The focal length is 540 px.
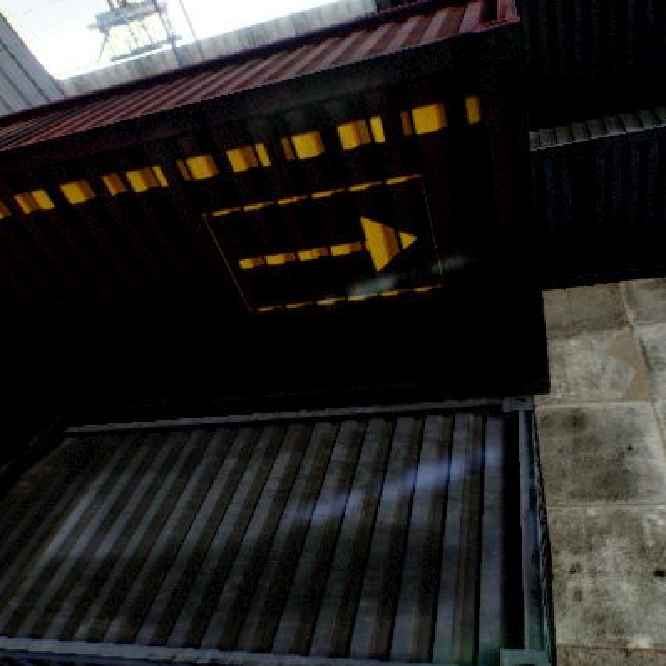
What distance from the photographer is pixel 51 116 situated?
704cm

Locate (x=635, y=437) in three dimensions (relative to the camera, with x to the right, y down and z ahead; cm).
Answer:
(456, 159, 747)

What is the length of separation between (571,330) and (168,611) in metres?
8.40

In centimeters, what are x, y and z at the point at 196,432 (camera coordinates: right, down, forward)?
(-148, 114, 616)

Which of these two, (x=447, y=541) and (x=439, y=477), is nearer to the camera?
(x=447, y=541)

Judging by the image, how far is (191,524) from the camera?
200 inches

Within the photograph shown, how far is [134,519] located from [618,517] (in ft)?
19.2

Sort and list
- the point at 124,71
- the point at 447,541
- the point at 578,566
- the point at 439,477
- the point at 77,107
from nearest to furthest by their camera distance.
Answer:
the point at 447,541, the point at 439,477, the point at 578,566, the point at 77,107, the point at 124,71

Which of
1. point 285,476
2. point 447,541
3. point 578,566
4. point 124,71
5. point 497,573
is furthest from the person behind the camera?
point 124,71

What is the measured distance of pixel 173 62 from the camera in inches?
1991

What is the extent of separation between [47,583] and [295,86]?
15.6 feet

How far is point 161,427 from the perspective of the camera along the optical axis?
6.32 meters

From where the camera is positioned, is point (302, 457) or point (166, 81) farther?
point (166, 81)

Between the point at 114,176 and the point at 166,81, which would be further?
the point at 166,81

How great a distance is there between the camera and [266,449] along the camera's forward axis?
5556 millimetres

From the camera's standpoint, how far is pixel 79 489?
601cm

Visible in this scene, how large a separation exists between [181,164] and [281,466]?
2.82 meters

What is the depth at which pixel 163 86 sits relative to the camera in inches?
255

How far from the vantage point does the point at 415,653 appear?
3.44 metres

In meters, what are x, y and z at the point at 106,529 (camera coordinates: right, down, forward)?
(-2.16, 1.94, 5.40)

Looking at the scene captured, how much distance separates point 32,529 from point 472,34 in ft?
19.6

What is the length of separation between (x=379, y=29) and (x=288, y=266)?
269cm

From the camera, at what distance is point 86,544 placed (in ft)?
17.3
